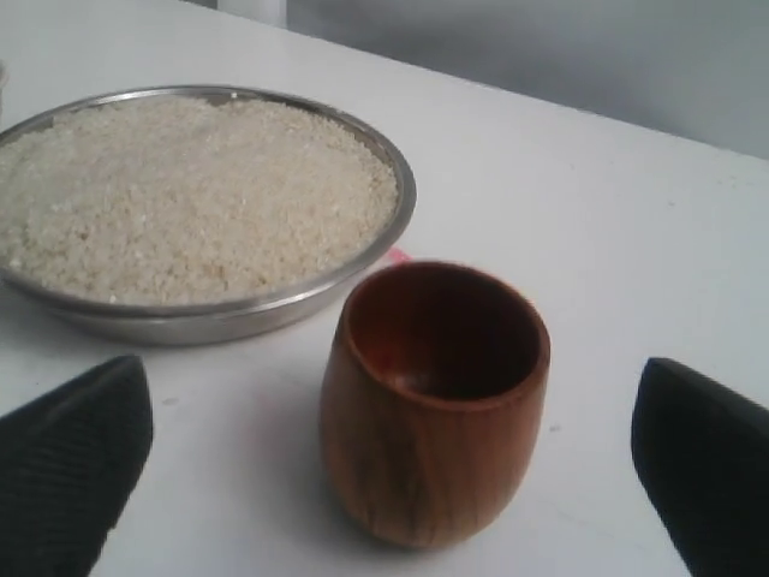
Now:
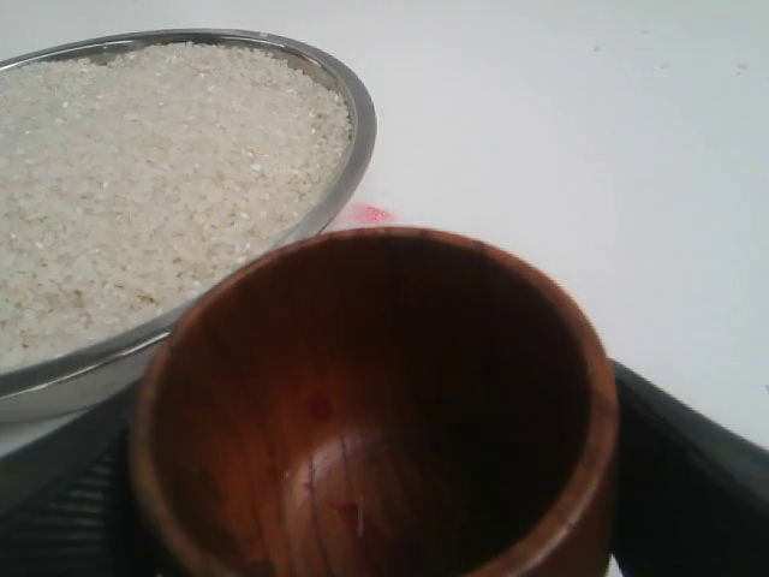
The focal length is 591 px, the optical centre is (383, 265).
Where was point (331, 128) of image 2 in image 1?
[383, 191]
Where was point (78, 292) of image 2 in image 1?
[221, 267]
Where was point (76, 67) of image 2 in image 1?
[196, 104]
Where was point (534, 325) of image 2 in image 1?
[502, 327]
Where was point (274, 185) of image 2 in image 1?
[344, 223]
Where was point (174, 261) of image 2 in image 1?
[280, 260]
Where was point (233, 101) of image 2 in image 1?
[320, 159]
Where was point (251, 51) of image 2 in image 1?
[328, 120]
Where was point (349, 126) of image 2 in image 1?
[396, 193]
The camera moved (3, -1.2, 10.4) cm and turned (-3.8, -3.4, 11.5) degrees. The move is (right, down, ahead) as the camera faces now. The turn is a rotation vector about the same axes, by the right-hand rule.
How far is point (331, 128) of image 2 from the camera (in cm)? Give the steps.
In image 1: (383, 191)
Lens distortion: small
With the camera's turn undone = (383, 191) rotated by (3.8, 3.4, -11.5) degrees = (399, 149)
Parallax in x = 399 - 331 = 68 px
Pixels from centre = 399 - 383 = 16 px
Depth = (focal length · move right - pixels from centre · move ahead) / parallax = (591 · 3 - 16 · 10.4) / 68 = (1773 - 166.4) / 68 = 1606.6 / 68 = 23.6 cm
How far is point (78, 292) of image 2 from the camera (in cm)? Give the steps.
In image 1: (221, 267)
Lens distortion: small
With the camera's turn undone = (221, 267) rotated by (3.8, 3.4, -11.5) degrees = (258, 257)
Parallax in x = 258 - 78 = 180 px
Pixels from centre = 258 - 383 = -125 px
Depth = (focal length · move right - pixels from centre · move ahead) / parallax = (591 · 3 - (-125) · 10.4) / 180 = (1773 - (-1300)) / 180 = 3073 / 180 = 17.1 cm
